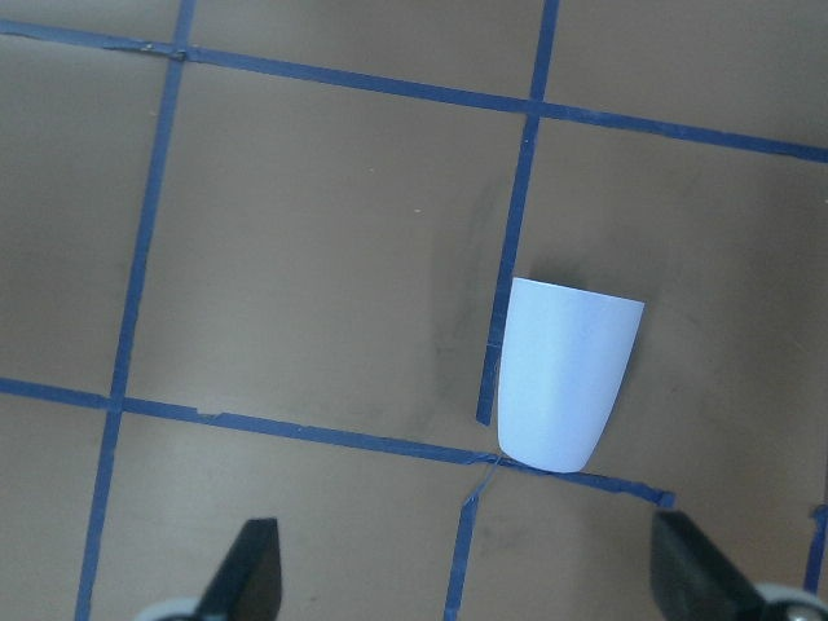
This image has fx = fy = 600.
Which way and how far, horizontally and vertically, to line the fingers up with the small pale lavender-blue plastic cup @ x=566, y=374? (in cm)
7.0 cm right; 0.5 cm up.
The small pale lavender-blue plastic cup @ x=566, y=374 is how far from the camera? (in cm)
33.6 cm.
